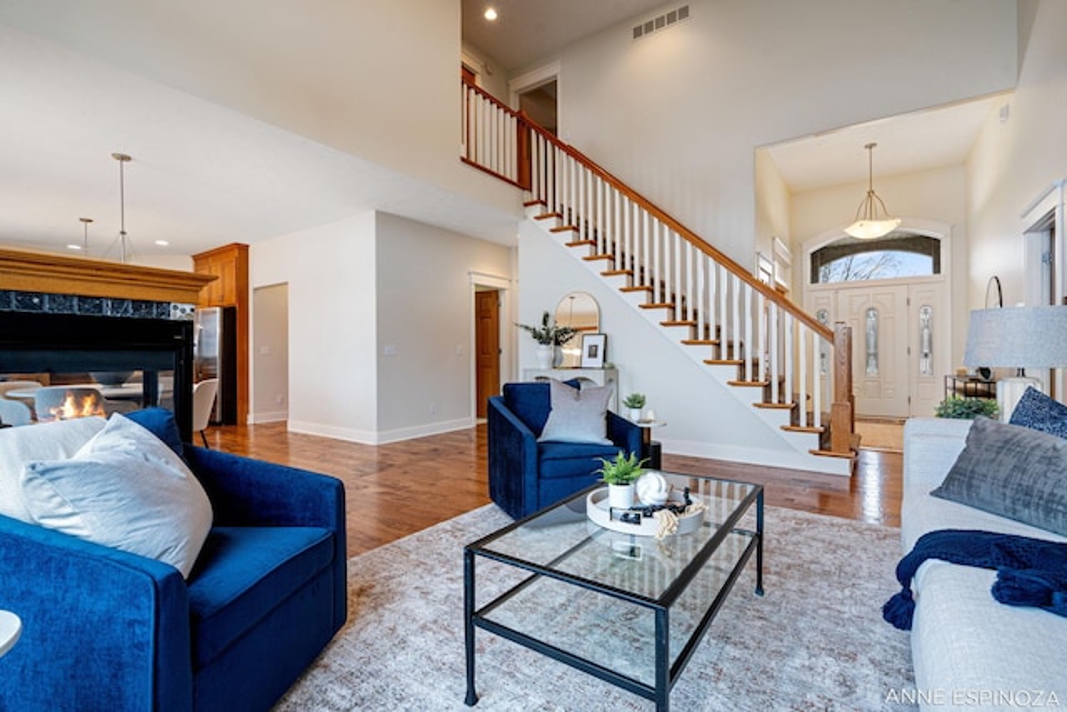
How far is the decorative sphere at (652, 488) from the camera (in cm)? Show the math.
Edge pixels: (652, 470), (652, 506)
Actual size: about 13.1 cm
Size in pixels = 506 - 470 = 36 px
Focal length: about 490 px
Distance = focal length * actual size / size in pixels = 490 * 13.1 / 36 = 178.3 cm
